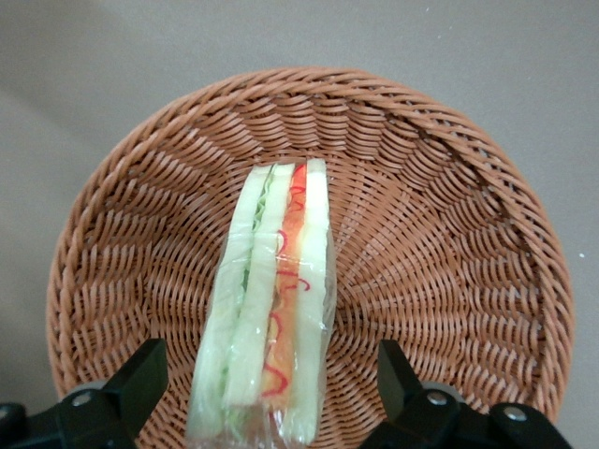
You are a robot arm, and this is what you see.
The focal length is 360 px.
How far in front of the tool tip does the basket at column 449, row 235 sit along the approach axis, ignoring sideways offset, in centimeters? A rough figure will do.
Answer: 8 cm
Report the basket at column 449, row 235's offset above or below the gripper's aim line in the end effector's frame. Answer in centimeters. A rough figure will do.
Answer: Up: 4 cm
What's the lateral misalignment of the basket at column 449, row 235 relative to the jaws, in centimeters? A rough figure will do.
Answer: Right: 11 cm
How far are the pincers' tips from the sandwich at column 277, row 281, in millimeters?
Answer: 30 mm
